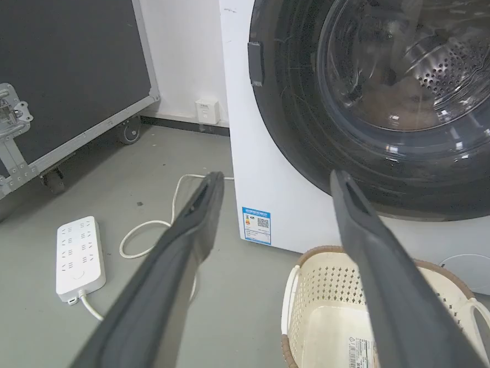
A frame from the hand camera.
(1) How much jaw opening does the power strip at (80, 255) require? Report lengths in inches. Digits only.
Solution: 4.4
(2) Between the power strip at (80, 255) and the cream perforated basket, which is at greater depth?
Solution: power strip
